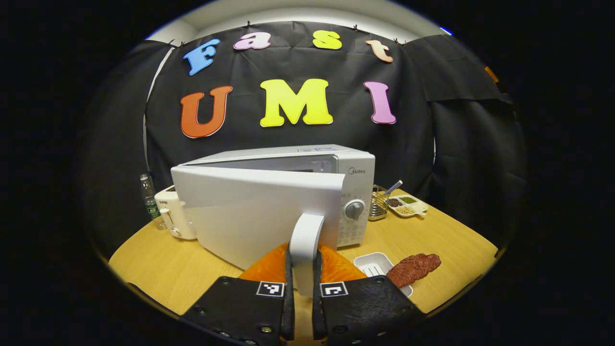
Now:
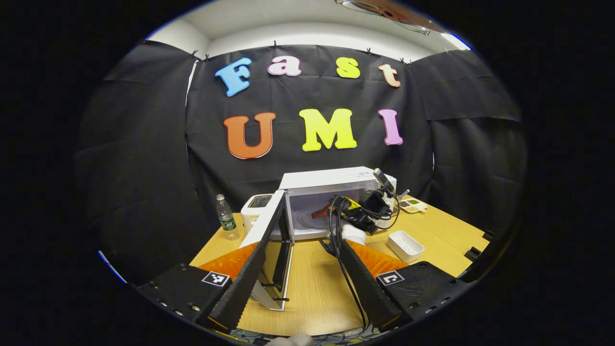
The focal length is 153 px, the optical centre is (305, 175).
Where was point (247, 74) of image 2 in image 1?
[212, 52]
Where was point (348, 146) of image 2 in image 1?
[320, 122]
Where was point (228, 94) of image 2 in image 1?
[191, 73]
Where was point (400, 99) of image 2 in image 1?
[393, 74]
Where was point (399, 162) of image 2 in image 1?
[390, 147]
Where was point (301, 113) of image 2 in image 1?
[262, 84]
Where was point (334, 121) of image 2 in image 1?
[303, 92]
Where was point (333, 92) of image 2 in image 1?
[306, 63]
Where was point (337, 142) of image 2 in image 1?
[305, 117]
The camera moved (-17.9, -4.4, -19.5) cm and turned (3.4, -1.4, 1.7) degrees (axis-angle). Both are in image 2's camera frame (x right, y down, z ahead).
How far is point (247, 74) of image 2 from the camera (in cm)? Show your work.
Same point in image 1: (212, 52)
Lens distortion: too large to triangulate
Depth by eye ≈ 71.2 cm
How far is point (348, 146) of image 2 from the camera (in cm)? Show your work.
Same point in image 1: (320, 122)
Lens distortion: too large to triangulate
Depth by eye ≈ 89.9 cm
